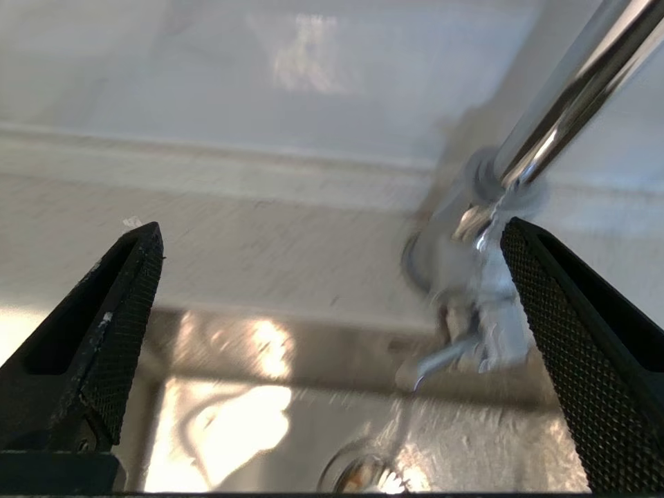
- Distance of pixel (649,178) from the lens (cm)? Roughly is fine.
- around 32 centimeters
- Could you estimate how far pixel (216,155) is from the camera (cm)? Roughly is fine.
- around 31 centimeters
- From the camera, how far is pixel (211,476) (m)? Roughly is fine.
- around 0.44 meters
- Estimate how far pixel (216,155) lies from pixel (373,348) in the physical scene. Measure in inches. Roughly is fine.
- around 7 inches
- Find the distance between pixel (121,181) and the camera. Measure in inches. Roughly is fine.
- around 13 inches
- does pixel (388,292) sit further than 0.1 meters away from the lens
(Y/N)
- Y
